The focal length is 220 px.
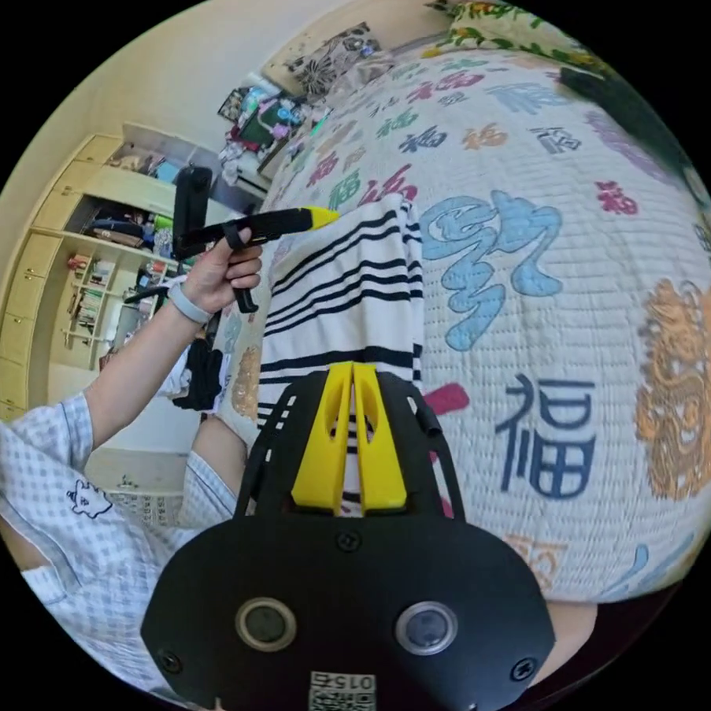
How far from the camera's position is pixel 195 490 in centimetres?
36.0

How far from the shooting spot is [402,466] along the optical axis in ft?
0.22

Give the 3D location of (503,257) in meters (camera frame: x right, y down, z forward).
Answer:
(0.129, -0.087, 0.159)

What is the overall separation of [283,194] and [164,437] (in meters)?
2.84

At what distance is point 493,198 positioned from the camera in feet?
0.56

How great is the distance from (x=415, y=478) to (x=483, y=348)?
0.14 meters

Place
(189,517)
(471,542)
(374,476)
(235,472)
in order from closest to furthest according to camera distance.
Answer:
(471,542) → (374,476) → (189,517) → (235,472)

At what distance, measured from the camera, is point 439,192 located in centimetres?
21.6

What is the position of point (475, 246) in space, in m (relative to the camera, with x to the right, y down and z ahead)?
(0.114, -0.104, 0.179)

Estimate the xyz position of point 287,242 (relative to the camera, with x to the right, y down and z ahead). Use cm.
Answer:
(-15.8, -26.9, 47.6)

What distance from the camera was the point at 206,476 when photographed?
0.39 m

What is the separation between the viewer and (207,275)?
0.717 feet

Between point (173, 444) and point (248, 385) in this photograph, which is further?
point (173, 444)

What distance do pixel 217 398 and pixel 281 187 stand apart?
0.86 metres

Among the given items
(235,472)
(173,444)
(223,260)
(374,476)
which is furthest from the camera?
(173,444)

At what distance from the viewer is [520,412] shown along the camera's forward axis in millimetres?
132

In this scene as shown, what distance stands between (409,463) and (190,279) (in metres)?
0.30

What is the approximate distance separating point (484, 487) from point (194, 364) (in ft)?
2.30

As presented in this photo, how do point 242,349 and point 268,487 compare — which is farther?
point 242,349

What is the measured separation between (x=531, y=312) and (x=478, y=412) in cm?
8.9

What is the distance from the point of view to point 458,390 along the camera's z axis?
17.0 centimetres

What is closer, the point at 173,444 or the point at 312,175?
the point at 312,175

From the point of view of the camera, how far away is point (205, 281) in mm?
223
